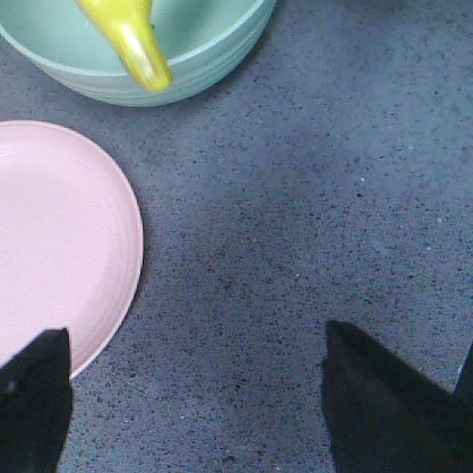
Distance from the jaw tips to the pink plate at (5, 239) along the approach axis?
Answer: 26.8 cm.
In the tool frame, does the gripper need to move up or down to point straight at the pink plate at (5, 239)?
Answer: Down.
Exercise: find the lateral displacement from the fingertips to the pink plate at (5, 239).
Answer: Left by 12.7 cm.
